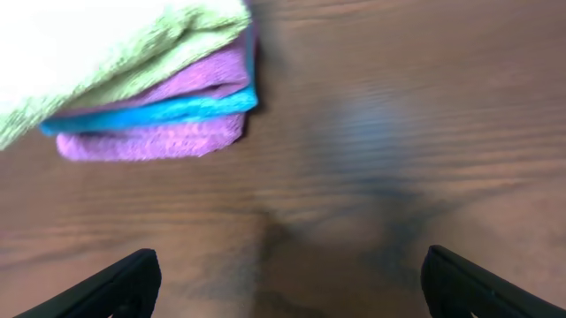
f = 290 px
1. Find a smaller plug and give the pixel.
smaller plug not visible
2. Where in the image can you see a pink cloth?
[159, 137]
